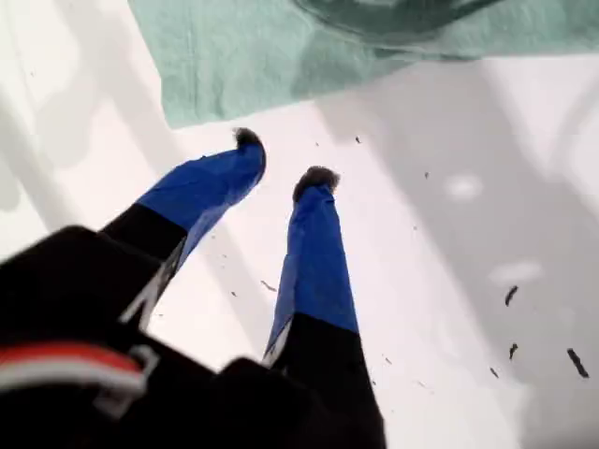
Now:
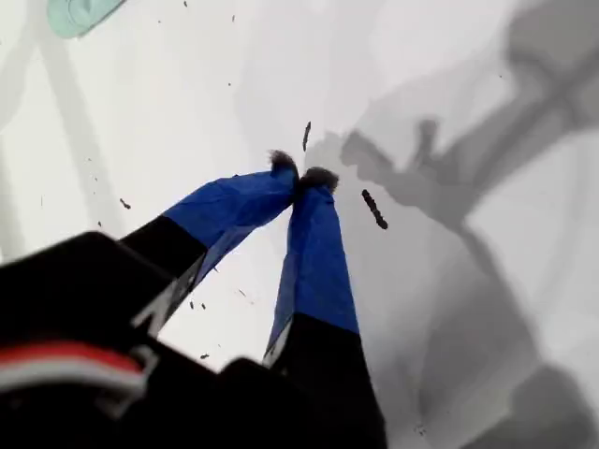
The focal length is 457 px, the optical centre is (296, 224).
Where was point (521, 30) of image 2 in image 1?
out of view
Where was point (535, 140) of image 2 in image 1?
out of view
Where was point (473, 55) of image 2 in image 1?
out of view
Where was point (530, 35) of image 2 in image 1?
out of view
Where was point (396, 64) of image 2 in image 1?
out of view
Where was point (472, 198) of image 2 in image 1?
out of view
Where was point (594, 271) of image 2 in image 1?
out of view
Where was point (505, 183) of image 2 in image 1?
out of view
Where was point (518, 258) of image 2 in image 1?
out of view
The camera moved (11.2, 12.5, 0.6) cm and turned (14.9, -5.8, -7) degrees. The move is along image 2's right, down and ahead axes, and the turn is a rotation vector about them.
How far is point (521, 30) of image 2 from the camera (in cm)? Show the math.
Same point in image 1: out of view, so can't triangulate
Estimated depth ~ 12.9 cm
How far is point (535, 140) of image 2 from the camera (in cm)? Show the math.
Same point in image 1: out of view, so can't triangulate
Estimated depth ~ 13.4 cm
